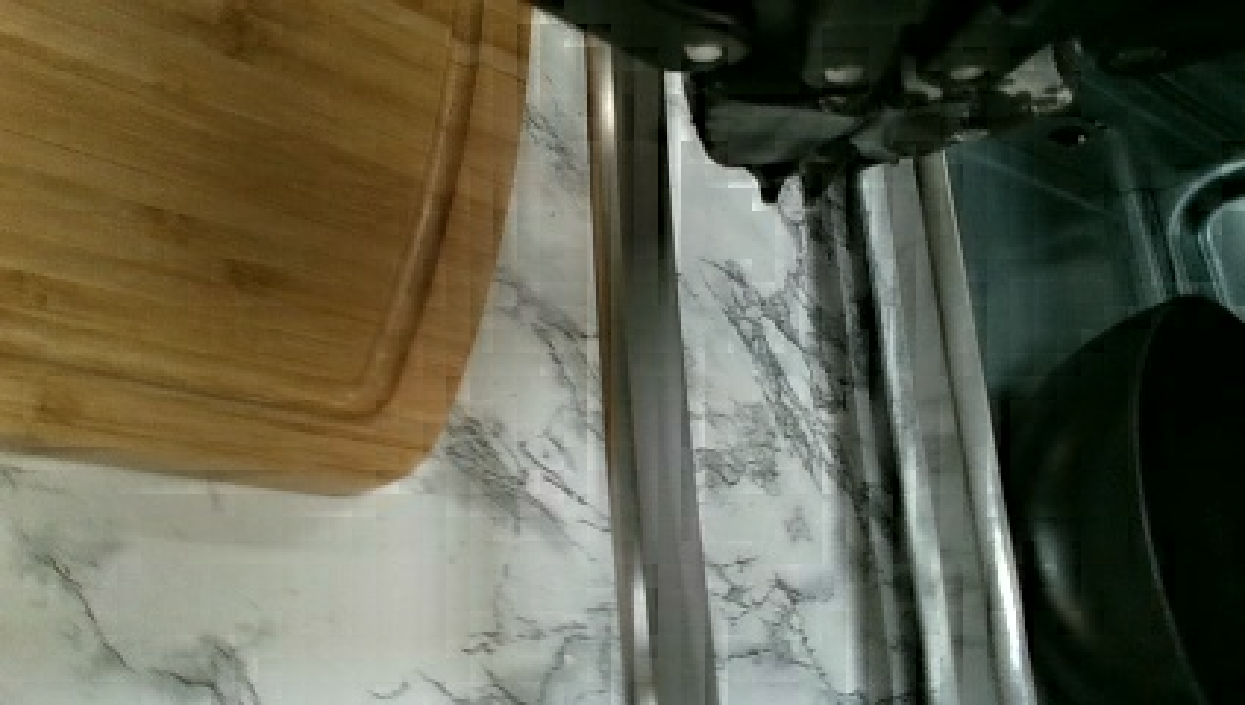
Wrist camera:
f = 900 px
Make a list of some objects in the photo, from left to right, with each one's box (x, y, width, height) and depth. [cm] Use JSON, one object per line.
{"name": "wooden cutting board", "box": [0, 0, 529, 491], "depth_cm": 20.7}
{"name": "metal sink", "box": [948, 56, 297, 376], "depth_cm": 42.0}
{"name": "black pan", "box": [1007, 297, 238, 408], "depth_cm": 27.0}

